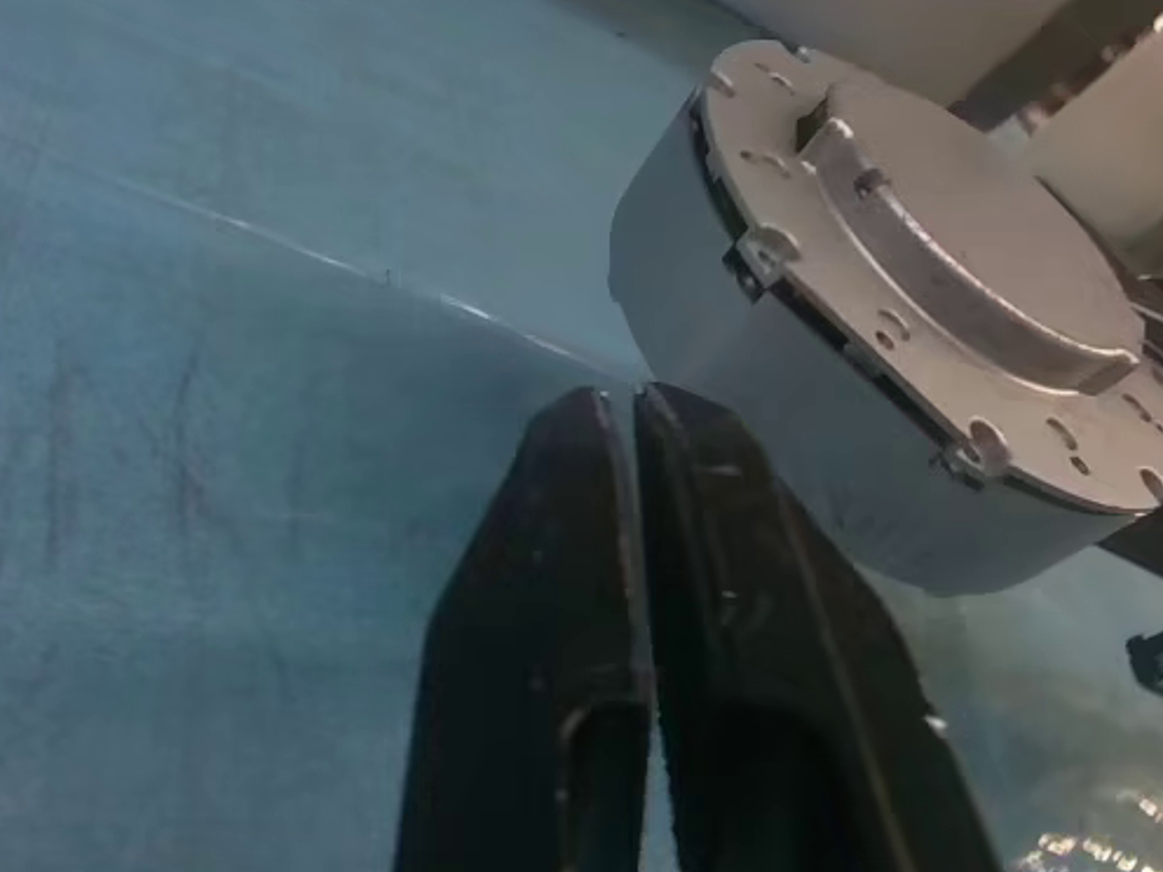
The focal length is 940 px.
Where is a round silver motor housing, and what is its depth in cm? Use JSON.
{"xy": [835, 266], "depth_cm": 11.8}
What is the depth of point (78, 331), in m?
0.164
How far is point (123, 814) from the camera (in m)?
0.116
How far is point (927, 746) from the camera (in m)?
0.059
